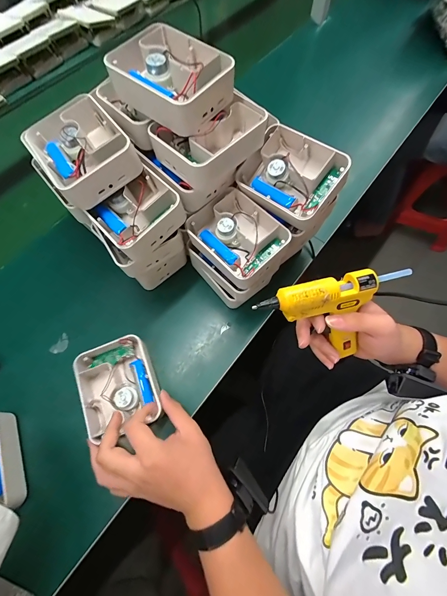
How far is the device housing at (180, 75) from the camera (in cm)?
31.8
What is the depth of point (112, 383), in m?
0.371
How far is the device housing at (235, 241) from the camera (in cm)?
38.5
